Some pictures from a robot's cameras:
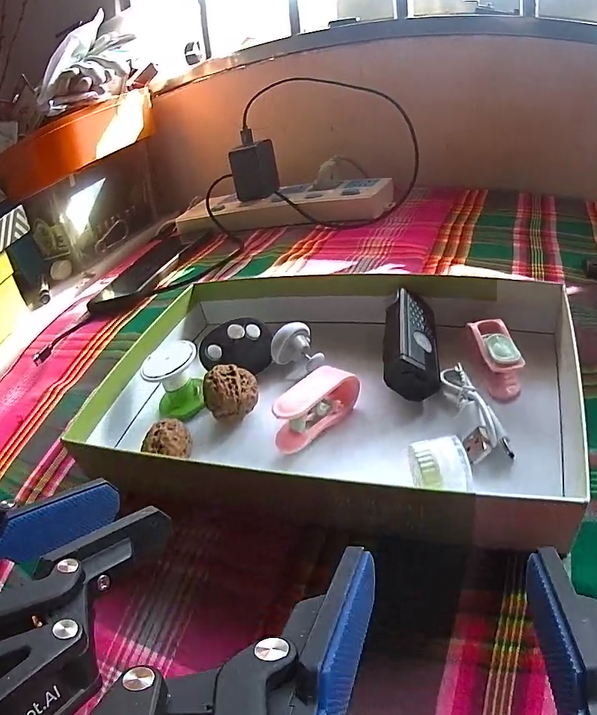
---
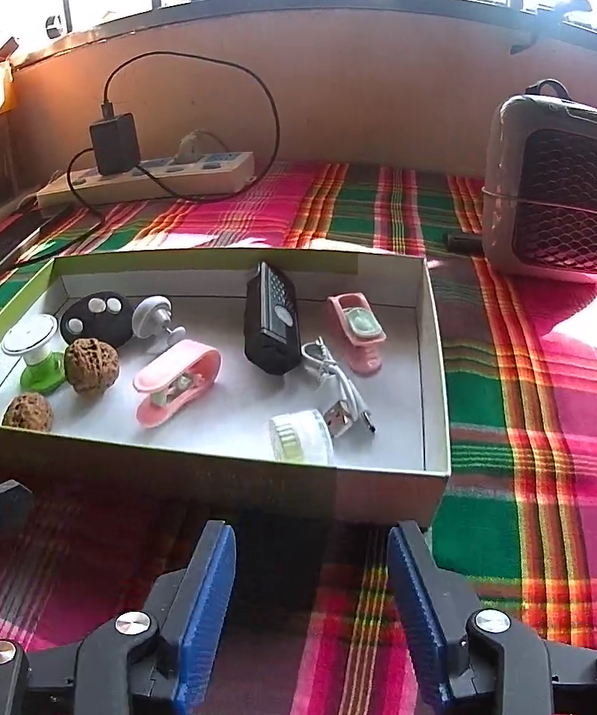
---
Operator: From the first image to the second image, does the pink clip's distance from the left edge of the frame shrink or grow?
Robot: shrink
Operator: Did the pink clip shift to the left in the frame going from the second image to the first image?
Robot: no
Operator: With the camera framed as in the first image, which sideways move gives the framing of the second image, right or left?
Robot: right
